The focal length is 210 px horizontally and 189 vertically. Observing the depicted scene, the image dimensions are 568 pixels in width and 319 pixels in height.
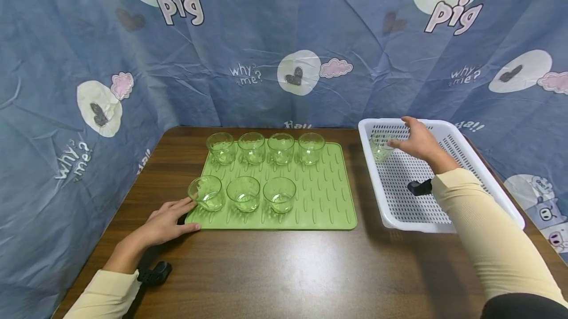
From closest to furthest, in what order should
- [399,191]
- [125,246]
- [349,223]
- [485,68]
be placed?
[125,246]
[399,191]
[349,223]
[485,68]

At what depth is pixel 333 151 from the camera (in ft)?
2.147

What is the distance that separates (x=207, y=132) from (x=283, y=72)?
358 millimetres

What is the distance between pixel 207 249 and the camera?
46.3cm

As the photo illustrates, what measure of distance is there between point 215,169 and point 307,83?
36.6cm

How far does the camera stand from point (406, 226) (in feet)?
1.312

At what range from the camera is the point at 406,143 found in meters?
0.461

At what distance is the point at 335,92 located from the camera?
64.2cm

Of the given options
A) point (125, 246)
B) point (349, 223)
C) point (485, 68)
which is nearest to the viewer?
point (125, 246)

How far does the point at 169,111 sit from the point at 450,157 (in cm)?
76.6

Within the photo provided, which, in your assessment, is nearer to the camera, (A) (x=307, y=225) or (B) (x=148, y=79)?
(A) (x=307, y=225)

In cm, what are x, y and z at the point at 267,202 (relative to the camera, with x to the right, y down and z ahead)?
(-5.8, 11.8, 52.9)

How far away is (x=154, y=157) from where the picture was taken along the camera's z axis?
2.120 feet

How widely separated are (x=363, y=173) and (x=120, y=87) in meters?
0.656

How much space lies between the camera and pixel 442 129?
1.966 ft

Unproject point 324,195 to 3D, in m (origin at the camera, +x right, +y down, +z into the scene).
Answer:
(0.087, 0.104, 0.554)

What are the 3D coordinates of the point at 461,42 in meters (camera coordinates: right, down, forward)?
(0.397, -0.303, 0.501)

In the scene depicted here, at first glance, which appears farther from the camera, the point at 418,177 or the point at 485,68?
the point at 485,68

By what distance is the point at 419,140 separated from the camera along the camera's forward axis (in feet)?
1.445

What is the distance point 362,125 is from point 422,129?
157mm

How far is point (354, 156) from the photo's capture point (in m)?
0.650

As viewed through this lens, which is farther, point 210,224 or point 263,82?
point 263,82

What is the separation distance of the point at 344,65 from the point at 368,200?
40.4 centimetres
